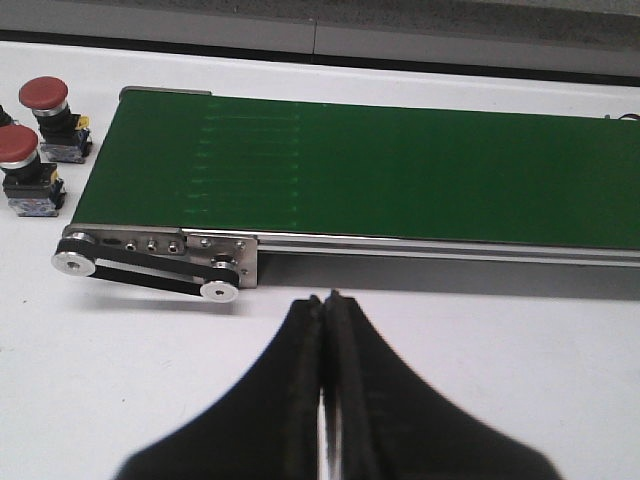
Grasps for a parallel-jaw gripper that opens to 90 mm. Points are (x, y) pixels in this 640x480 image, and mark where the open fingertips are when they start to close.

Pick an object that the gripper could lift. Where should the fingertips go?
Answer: [[18, 128], [89, 109]]

